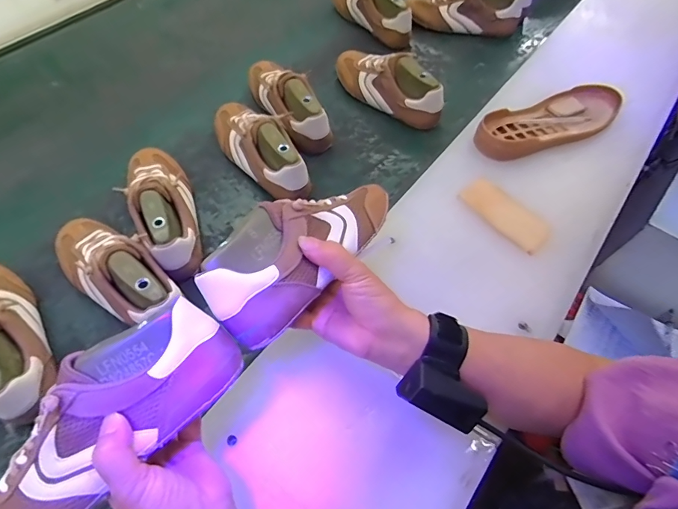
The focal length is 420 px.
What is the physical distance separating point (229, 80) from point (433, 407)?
0.762m

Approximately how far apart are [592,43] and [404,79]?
0.570 metres

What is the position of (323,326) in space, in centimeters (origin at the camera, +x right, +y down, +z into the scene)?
(-1.4, 6.5, 38.1)

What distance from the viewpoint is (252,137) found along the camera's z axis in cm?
62.3

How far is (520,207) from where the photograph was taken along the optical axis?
1.838 ft

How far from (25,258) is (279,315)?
1.511 ft

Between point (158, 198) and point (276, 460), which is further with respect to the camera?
point (158, 198)

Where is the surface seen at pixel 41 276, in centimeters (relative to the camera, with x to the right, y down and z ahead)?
(-40.2, 3.0, 56.8)

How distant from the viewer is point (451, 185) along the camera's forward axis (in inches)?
22.65

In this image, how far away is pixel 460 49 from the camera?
0.887 m

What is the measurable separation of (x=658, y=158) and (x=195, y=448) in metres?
1.113

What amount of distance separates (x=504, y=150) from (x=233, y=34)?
64.9 cm

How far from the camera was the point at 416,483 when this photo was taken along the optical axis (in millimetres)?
384

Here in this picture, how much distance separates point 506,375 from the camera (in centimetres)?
36.4

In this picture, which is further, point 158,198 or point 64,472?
point 158,198

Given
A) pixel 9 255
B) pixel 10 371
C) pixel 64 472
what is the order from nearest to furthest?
pixel 64 472 < pixel 10 371 < pixel 9 255

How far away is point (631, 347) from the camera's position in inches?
27.48

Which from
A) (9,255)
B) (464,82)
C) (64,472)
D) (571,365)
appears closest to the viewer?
(64,472)

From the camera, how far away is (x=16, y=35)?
86.2 centimetres

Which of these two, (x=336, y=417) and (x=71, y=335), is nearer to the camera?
(x=336, y=417)

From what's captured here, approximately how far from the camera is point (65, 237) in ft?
1.854

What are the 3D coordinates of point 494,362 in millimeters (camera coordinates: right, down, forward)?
(137, 95, 368)

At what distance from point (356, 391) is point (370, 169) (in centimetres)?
38.1
